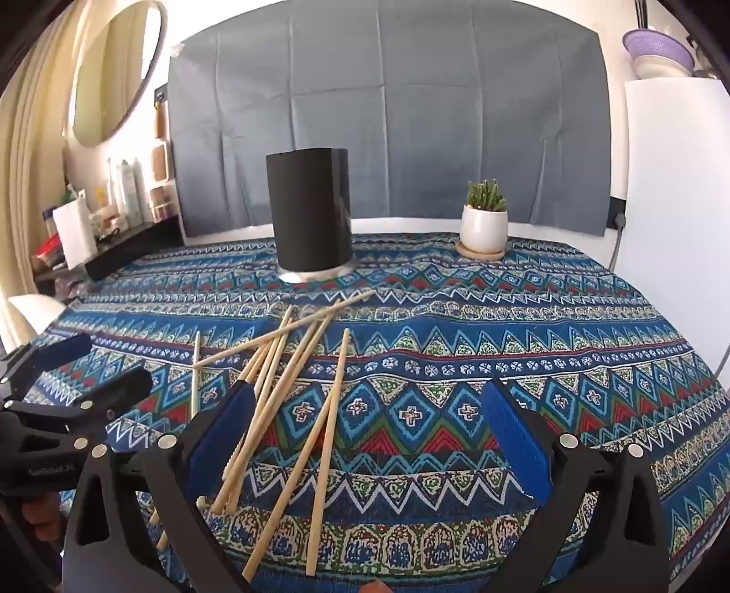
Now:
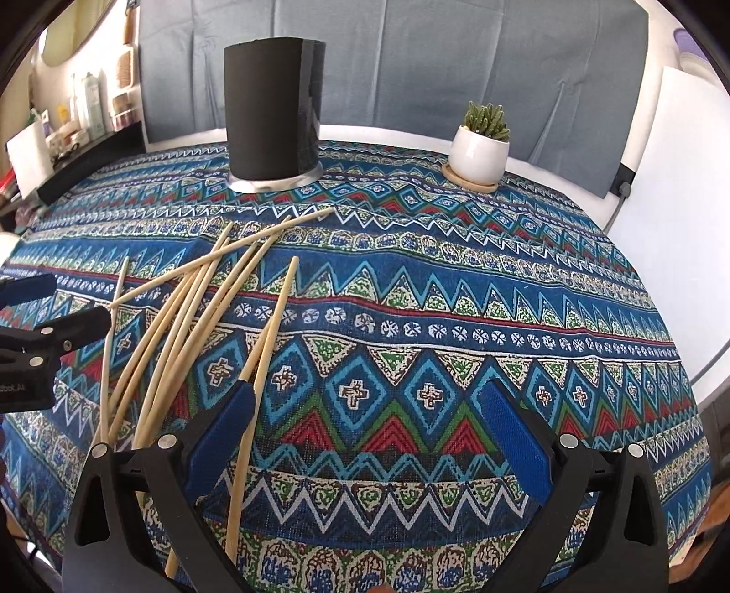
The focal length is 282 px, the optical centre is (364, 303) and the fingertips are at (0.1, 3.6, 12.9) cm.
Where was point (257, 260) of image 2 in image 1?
[320, 333]
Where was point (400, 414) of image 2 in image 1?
[447, 426]
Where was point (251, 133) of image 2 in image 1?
[295, 231]
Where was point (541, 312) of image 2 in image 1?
[550, 343]
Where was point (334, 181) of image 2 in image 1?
[369, 269]
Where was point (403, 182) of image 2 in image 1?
[425, 263]
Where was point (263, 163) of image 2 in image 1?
[307, 256]
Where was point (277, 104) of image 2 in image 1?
[317, 206]
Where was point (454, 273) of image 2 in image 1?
[475, 326]
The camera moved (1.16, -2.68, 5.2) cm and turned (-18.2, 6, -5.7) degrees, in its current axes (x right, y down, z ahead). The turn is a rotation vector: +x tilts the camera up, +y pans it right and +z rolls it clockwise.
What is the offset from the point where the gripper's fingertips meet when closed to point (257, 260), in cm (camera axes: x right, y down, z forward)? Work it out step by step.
Match in image 1: (320, 333)
Lens distortion: too large to triangulate
Depth ≈ 18.4 cm
Right of the camera ≈ -7.4 cm
Down from the camera ≈ -2.9 cm
Offset = (right, down, depth) − fingertips = (-7.4, -2.9, 18.4) − (0.1, 3.6, 12.9) = (-7.5, -6.5, 5.5) cm
Between the fingers? no
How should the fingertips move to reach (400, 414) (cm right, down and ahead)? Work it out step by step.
Match in image 1: (447, 426)
Lens distortion: too large to triangulate
Depth ≈ 12.6 cm
Right of the camera ≈ 1.7 cm
Down from the camera ≈ 5.3 cm
Offset = (right, down, depth) − fingertips = (1.7, 5.3, 12.6) − (0.1, 3.6, 12.9) = (1.6, 1.7, -0.3) cm
Between the fingers? maybe
